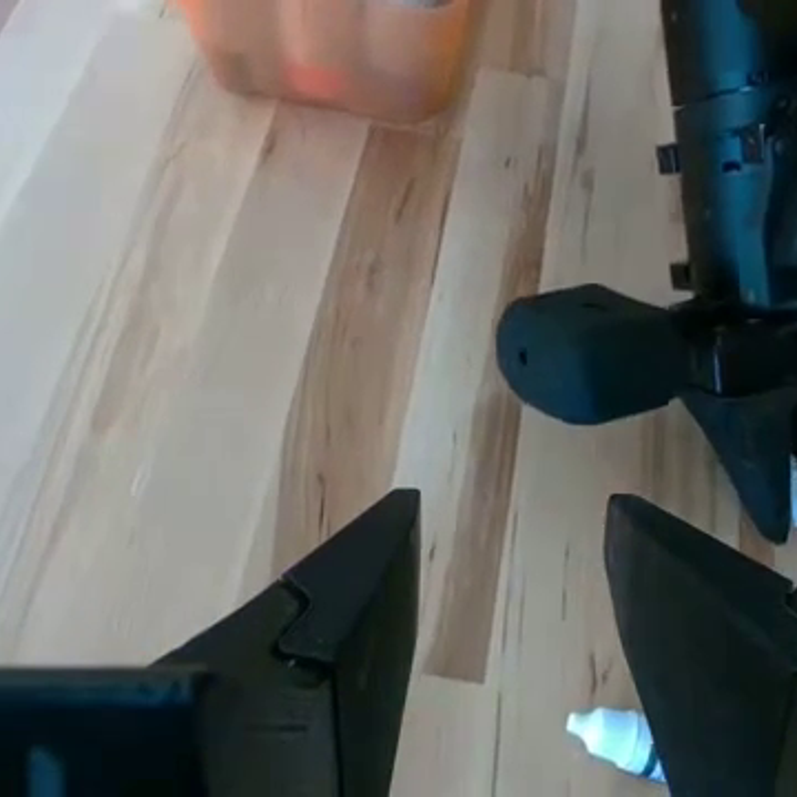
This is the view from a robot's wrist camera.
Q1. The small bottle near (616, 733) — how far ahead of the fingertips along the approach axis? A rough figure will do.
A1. Approx. 8 cm.

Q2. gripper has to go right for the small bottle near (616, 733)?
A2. Yep.

